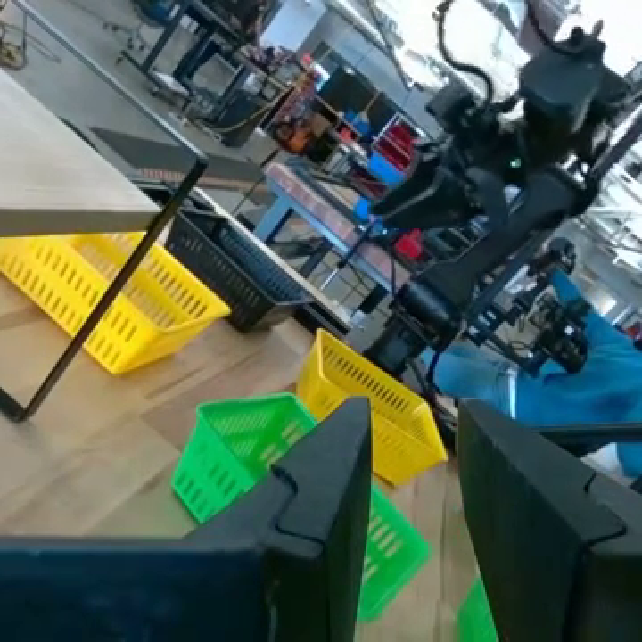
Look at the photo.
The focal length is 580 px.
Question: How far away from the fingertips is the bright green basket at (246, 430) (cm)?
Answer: 31.7cm

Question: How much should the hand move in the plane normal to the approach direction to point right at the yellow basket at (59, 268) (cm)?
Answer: left: 22.5cm, down: 4.2cm

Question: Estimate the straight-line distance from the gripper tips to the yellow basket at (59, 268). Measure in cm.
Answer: 36.6cm

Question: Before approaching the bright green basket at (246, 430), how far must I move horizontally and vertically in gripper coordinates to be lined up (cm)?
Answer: left: 9.9cm, down: 15.2cm

